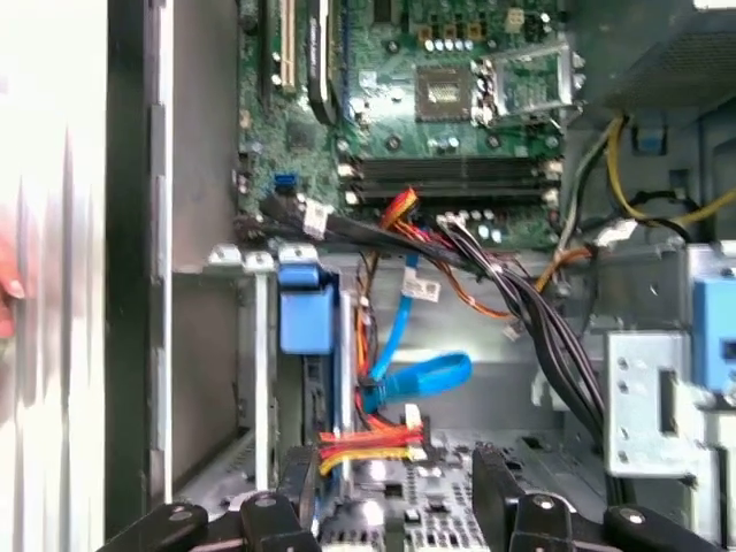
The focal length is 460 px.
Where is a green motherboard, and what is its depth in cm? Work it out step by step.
Pixel: (445, 85)
Endpoints: (241, 122), (556, 124)
Span in the image = √((556 − 241)² + (124 − 122)²) = 315 px
True span ≈ 23.6 cm
Distance = focal length × true span ÷ span in the image = 460 × 23.6 ÷ 315 = 34.5 cm
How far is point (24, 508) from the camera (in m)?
0.38
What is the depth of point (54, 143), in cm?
38.0
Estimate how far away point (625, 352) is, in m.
0.19
